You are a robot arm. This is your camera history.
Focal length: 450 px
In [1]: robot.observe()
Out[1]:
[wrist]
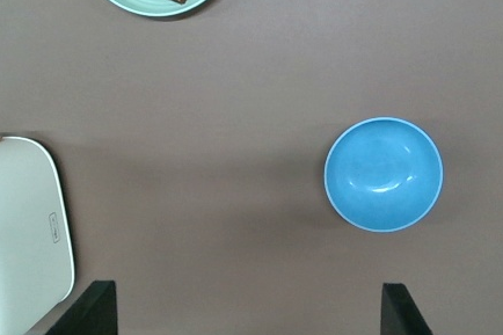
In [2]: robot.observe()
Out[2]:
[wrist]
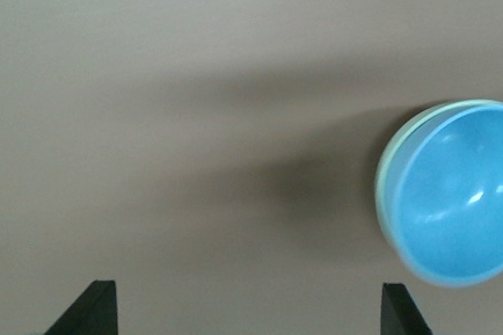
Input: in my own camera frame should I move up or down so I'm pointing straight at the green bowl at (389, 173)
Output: up
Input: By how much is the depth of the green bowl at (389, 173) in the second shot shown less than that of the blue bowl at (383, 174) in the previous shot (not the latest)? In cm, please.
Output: 22.5 centimetres
